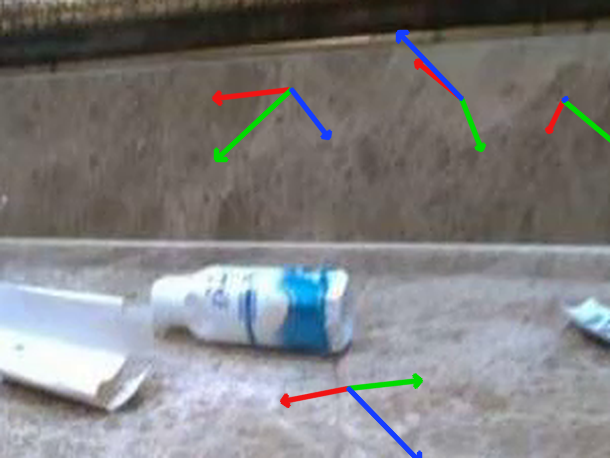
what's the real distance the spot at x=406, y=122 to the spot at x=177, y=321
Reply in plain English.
The Euclidean distance from the spot at x=406, y=122 to the spot at x=177, y=321 measures 221 mm.
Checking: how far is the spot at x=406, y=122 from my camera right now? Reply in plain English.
The z-distance from the camera to the spot at x=406, y=122 is 540 mm.
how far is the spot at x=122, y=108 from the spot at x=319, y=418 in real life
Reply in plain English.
The distance of the spot at x=319, y=418 from the spot at x=122, y=108 is about 344 mm.
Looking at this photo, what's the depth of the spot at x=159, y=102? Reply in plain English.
Measured from the camera, the spot at x=159, y=102 is 607 mm away.
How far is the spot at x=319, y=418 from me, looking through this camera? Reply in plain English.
The z-distance from the camera to the spot at x=319, y=418 is 376 mm.
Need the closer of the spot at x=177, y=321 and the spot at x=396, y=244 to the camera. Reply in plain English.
Between the spot at x=177, y=321 and the spot at x=396, y=244, the one more in the foreground is the spot at x=177, y=321.
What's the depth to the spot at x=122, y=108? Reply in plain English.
Measured from the camera, the spot at x=122, y=108 is 618 mm away.
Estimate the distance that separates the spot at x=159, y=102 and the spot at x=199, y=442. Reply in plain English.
A string stretched from the spot at x=159, y=102 to the spot at x=199, y=442 would measure 309 mm.
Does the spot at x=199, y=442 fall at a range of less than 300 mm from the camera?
Nope.
